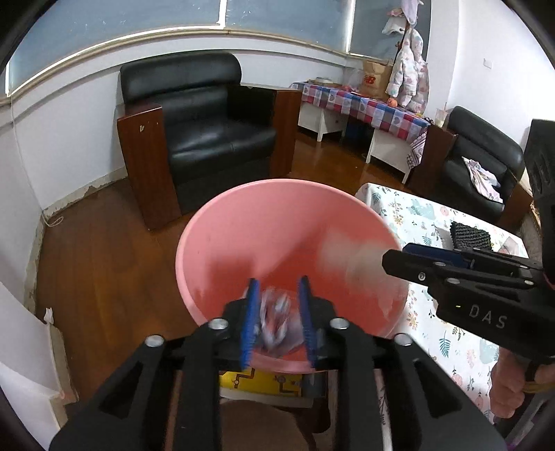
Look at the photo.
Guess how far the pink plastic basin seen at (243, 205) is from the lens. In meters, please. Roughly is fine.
approx. 0.27 m
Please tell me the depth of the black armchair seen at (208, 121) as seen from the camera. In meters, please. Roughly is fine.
approx. 1.06 m
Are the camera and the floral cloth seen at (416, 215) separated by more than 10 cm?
yes
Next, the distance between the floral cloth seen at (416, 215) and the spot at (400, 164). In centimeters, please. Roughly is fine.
approx. 139 cm
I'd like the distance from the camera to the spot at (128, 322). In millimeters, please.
approx. 568 mm
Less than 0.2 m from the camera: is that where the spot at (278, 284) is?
no
